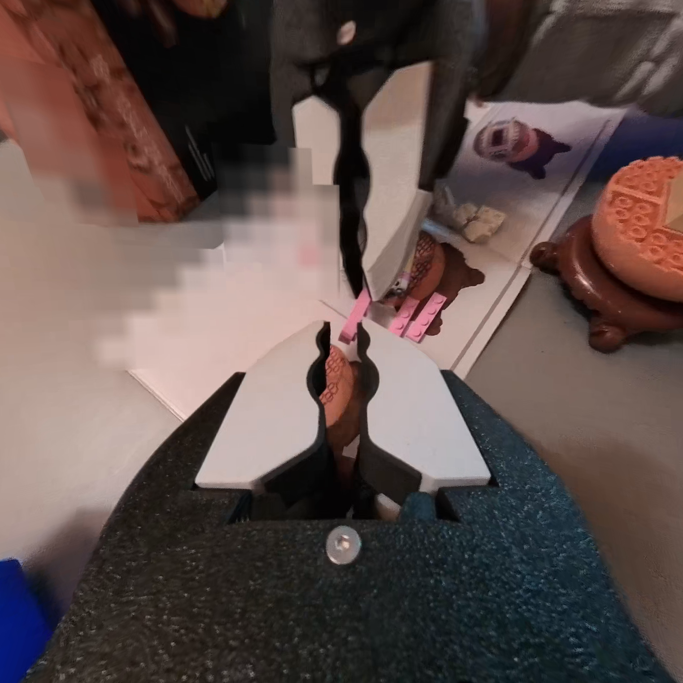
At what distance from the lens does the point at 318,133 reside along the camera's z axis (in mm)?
133

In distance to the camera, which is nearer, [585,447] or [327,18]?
[327,18]

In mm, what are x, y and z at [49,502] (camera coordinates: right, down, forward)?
(-137, 76, 138)

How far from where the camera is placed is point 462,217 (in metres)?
0.190

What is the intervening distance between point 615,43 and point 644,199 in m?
0.083

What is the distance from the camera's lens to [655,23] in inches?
5.37

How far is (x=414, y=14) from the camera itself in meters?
0.100

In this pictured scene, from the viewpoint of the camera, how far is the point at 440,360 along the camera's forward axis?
16.1cm

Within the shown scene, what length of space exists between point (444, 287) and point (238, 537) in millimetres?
163

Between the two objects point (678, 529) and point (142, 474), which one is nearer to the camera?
point (142, 474)

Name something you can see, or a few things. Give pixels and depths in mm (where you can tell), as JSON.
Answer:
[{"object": "brown box", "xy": [109, 127]}, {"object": "open instruction booklet", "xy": [499, 266], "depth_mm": 177}, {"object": "part-built model", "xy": [634, 236], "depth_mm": 124}, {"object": "thin pink lego plate", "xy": [355, 317]}]

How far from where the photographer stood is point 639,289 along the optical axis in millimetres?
134

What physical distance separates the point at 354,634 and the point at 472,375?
0.139m

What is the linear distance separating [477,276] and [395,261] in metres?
0.069

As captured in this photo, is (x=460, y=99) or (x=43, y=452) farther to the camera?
(x=43, y=452)

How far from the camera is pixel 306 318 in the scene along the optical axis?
0.175 meters

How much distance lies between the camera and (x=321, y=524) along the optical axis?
52 millimetres

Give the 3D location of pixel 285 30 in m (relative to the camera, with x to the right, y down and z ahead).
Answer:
(-0.023, -0.131, 0.123)
